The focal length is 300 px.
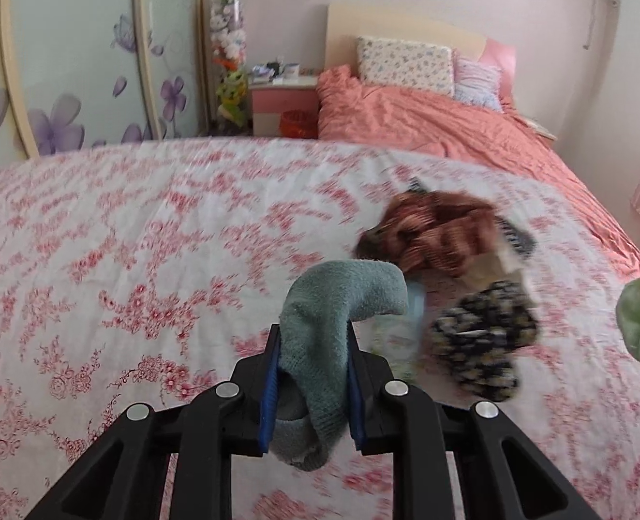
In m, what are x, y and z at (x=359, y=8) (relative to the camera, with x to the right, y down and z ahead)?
(0.274, -1.666, 1.445)

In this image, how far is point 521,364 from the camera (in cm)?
17.3

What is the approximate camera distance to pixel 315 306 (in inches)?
4.17

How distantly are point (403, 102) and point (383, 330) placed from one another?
5.199 feet

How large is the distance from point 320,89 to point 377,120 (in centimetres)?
56.0

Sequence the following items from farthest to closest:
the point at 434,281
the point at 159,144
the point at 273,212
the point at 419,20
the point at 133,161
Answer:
the point at 419,20, the point at 159,144, the point at 133,161, the point at 273,212, the point at 434,281

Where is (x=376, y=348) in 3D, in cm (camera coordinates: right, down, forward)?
(3.4, 5.3, 17.1)

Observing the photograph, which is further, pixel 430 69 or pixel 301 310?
pixel 430 69

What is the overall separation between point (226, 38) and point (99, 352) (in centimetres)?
204.5

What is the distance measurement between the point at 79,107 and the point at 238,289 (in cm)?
110.8

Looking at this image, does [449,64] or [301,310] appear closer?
[301,310]

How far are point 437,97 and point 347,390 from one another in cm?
197.8

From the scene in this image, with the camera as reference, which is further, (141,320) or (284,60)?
(284,60)

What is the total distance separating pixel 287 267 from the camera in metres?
0.223

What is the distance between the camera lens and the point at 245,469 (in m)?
0.123

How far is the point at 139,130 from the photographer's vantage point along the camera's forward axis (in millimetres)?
1165

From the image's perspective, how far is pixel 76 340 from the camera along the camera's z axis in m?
0.156

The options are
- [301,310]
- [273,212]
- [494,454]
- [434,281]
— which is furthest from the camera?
[273,212]

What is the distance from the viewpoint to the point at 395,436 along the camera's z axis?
2.43 inches

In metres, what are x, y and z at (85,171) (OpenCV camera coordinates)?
(-0.335, -0.127, 0.317)

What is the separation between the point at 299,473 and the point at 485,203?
0.216 metres

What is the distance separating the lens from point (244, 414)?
6.8 cm

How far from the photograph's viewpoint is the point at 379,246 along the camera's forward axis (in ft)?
0.706
